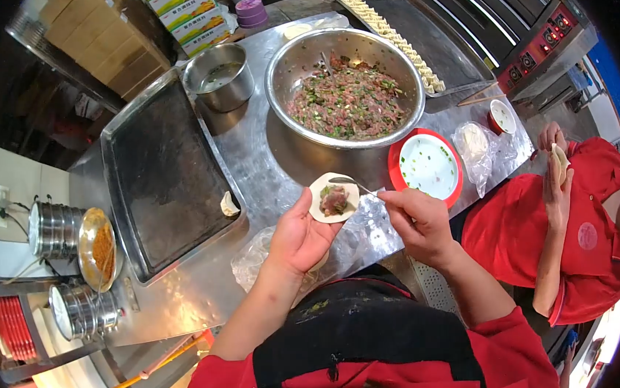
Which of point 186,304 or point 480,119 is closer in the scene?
point 186,304

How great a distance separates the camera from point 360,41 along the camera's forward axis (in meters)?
0.478

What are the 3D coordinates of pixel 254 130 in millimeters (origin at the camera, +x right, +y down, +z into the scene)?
(-139, -159, 539)

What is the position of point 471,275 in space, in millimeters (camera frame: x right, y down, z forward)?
(219, 105, 232)

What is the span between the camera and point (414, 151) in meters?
0.480

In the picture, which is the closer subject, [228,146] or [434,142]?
[434,142]

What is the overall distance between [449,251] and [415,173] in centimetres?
28.0

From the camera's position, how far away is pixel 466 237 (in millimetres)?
590

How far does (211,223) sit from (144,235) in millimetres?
234

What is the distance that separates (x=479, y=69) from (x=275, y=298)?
0.883 metres

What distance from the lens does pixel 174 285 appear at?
47.2 centimetres

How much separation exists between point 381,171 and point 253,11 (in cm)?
172.7

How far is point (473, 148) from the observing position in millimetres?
418

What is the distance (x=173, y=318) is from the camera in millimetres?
459

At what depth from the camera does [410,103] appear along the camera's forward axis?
17.61 inches

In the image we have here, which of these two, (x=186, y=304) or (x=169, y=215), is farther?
(x=169, y=215)

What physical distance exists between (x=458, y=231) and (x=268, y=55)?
0.824m

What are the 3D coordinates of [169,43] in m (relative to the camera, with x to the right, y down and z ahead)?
(-1.218, -1.373, 1.387)

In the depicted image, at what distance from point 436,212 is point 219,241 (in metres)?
0.452

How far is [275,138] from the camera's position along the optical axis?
62.6cm

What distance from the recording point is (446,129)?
0.520 meters
